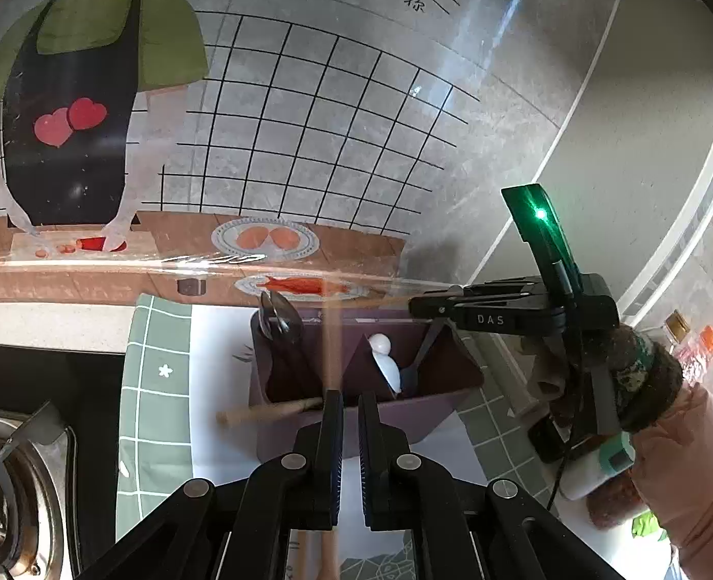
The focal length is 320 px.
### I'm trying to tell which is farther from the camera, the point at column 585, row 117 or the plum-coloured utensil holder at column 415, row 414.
point at column 585, row 117

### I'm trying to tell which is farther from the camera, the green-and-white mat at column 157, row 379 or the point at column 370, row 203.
point at column 370, row 203

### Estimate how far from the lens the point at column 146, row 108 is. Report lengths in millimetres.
189

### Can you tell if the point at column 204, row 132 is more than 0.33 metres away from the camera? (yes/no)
No.

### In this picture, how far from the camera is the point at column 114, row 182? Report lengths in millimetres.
218

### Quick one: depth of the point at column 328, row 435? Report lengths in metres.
0.09

